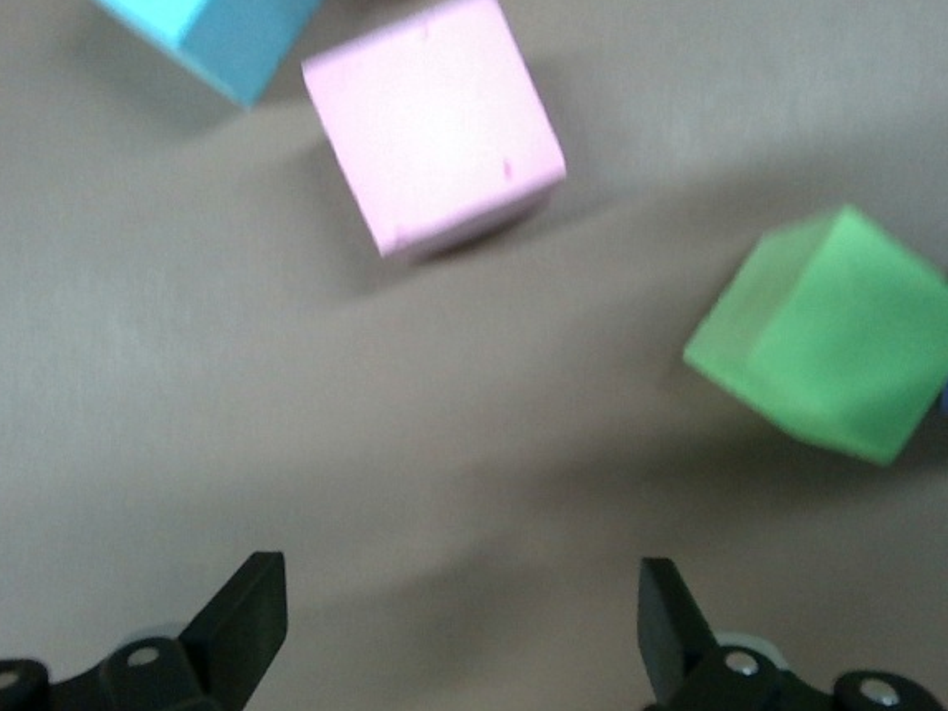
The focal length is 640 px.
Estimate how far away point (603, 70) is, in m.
0.26
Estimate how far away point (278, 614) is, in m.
0.15
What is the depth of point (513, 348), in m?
0.26
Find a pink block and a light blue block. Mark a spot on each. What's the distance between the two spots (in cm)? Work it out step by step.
Pink block: at (429, 108), depth ≈ 19.7 cm
Light blue block: at (227, 9), depth ≈ 20.2 cm
Offset across the image ≈ 7.3 cm
Depth offset = 20.2 - 19.7 = 0.5 cm
Straight-line distance = √(offset across the image² + depth offset²) = √(7.3² + 0.5²) = 7.3 cm
